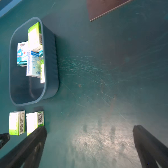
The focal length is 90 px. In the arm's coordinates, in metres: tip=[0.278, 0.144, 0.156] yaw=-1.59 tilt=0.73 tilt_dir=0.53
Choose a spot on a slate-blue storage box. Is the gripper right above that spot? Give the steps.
Slate-blue storage box: pixel (49, 61)
Where the gripper would land: (113, 110)
Error right in the picture ~ -0.168 m
Error up in the picture ~ 0.123 m
Picture right, in the arm's axes = (cos(yaw), sin(yaw)) = (cos(-1.59), sin(-1.59)) = (-0.019, -1.000)
Picture up, in the arm's axes = (-sin(yaw), cos(yaw)) = (1.000, -0.019)
Move = error right * picture right + error up * picture up = -0.168 * (-0.019, -1.000) + 0.123 * (1.000, -0.019) = (0.126, 0.166) m
Goal = tip + move = (0.278, 0.144) + (0.126, 0.166) = (0.404, 0.310) m
Distance to move = sqrt(0.126**2 + 0.166**2) = 0.208 m
Lined up (within 0.02 m)? 0.208 >= 0.02, so no
